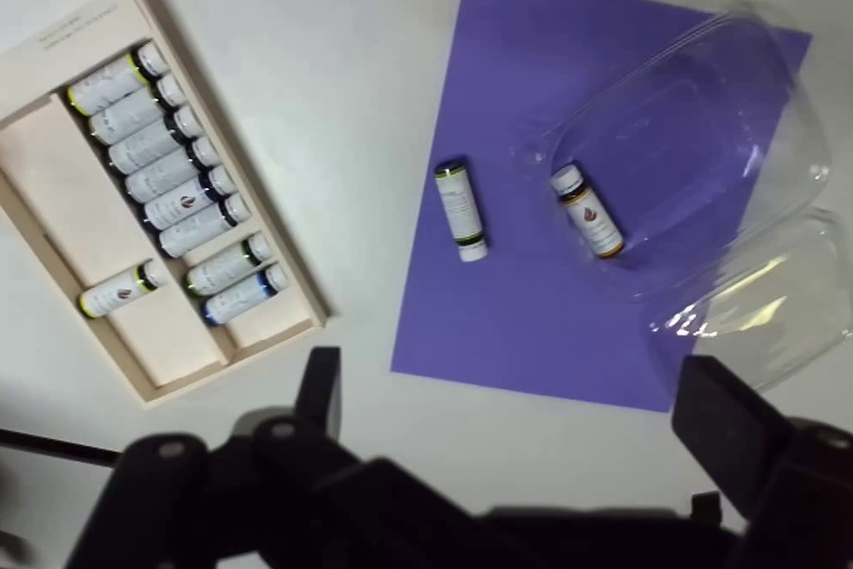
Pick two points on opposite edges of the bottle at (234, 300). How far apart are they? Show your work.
True span ≈ 7.7 cm
Endpoints: (204, 317), (284, 274)
Apparent span = √((284 − 204)² + (317 − 274)²) = 91 px
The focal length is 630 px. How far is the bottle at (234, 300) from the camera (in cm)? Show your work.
Depth = focal length × true span ÷ apparent span = 630 × 7.7 ÷ 91 = 53.3 cm
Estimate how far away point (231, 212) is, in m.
0.489
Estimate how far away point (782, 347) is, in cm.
55.4
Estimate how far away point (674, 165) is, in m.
0.497
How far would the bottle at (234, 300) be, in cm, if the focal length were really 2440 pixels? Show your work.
Depth = focal length × true span ÷ apparent span = 2440 × 7.7 ÷ 91 = 206.5 cm
